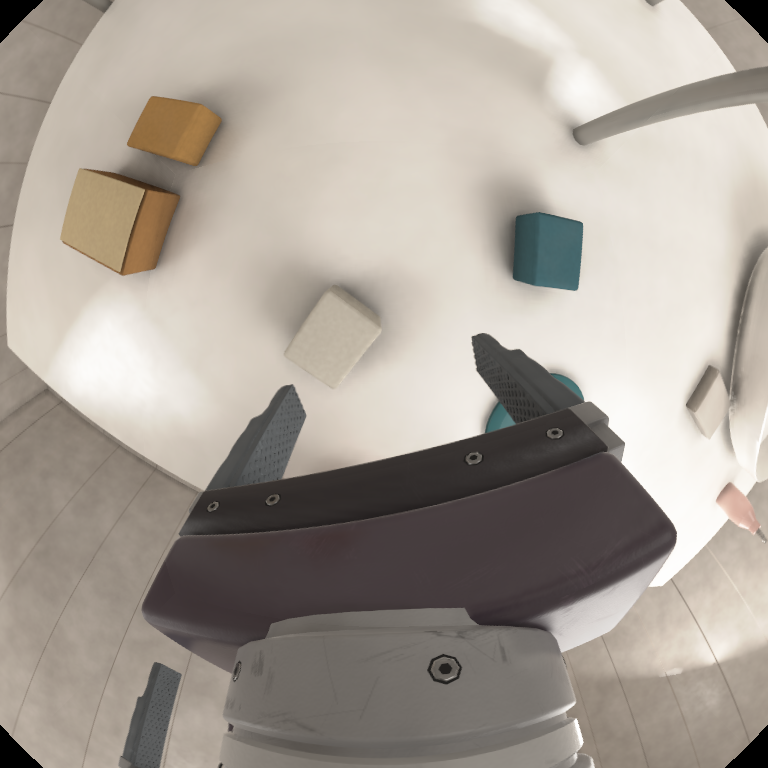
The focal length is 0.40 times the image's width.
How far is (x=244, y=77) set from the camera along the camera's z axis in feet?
0.612

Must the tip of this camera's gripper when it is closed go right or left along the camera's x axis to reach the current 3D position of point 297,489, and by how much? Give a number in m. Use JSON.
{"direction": "left", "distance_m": 0.023}

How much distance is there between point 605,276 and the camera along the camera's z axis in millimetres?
289

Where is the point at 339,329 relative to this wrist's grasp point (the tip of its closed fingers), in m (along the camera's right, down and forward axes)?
(-0.039, -0.043, 0.077)

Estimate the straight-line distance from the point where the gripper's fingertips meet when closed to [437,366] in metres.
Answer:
0.159

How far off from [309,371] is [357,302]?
79mm

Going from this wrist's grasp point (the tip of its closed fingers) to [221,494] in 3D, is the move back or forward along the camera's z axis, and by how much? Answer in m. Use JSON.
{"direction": "back", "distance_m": 0.107}

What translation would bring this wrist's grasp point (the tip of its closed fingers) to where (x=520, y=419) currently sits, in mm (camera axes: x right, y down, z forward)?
(55, 18, -68)

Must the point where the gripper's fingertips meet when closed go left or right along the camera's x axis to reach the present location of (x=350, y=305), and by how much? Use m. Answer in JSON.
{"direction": "left", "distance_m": 0.029}

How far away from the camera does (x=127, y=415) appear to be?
350mm

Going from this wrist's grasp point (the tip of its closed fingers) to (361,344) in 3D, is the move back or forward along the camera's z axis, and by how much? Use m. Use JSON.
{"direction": "forward", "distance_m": 0.083}

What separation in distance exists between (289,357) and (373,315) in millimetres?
87

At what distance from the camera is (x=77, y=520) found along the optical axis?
87.9cm

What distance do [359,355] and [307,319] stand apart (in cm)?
5.6

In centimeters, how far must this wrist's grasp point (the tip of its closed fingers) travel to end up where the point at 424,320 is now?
14.6

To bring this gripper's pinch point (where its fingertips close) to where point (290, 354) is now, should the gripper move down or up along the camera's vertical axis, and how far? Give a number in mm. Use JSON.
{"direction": "up", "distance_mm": 23}

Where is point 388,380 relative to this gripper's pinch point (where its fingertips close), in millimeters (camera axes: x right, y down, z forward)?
(4, 0, 153)

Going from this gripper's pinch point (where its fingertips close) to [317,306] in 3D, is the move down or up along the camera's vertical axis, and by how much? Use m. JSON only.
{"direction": "up", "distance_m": 0.062}

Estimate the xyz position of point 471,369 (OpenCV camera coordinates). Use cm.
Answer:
(9.8, -1.6, 33.6)

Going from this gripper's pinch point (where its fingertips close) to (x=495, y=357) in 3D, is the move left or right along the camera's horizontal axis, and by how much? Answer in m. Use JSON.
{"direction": "right", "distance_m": 0.052}
